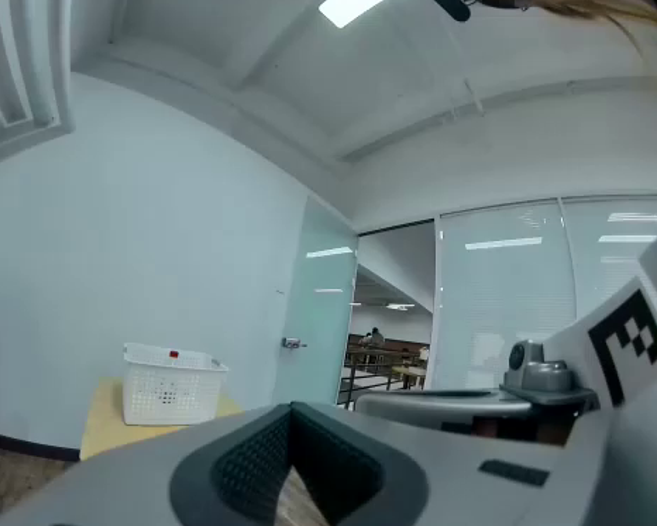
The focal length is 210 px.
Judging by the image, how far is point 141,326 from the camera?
2.985 ft

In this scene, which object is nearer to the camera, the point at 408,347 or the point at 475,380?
the point at 475,380

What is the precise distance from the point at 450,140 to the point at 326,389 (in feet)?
10.28

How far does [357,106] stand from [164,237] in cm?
244.8

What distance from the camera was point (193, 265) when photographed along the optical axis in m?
1.22

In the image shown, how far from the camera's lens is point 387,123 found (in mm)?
2274

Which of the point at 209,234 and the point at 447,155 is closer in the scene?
the point at 209,234

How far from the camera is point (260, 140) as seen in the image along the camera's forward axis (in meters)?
1.97

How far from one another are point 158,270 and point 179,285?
0.17 m

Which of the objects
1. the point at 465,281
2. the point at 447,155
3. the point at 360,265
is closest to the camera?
the point at 465,281

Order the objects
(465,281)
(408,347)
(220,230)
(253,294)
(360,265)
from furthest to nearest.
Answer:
(408,347), (360,265), (465,281), (253,294), (220,230)

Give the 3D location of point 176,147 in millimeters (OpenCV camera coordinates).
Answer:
(-999, -852, 1188)

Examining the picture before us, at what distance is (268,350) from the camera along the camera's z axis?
159.8cm

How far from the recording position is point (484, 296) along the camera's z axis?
1.65m

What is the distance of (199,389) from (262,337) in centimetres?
105.6

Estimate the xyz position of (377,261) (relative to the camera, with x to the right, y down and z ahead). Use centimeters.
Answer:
(76.4, -3.0, 338.0)

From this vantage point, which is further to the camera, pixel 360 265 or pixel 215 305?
pixel 360 265

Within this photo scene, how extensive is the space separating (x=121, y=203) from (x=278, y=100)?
200.9 centimetres

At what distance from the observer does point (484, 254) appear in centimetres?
174.5

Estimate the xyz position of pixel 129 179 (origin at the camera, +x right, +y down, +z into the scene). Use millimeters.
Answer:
(-1168, -568, 938)

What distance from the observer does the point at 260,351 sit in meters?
1.53

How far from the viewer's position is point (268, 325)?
1.63 meters

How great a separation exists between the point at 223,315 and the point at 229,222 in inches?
27.09
